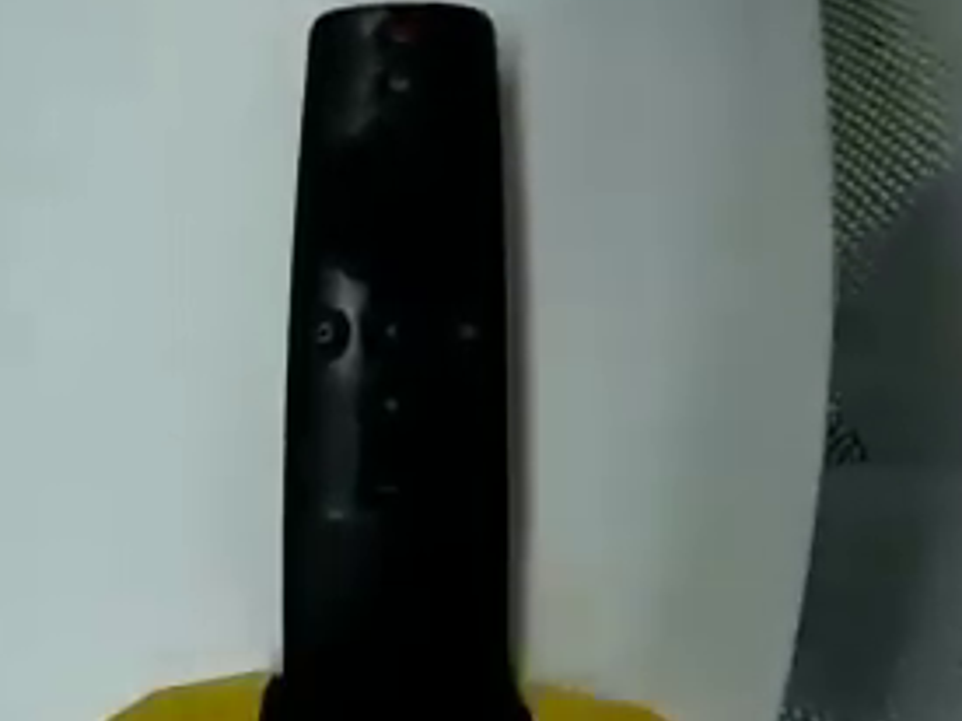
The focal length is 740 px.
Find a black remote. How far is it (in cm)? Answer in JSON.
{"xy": [397, 698], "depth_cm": 10.2}
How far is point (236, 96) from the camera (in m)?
0.151
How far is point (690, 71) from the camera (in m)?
0.148
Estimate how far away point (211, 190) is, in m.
0.146
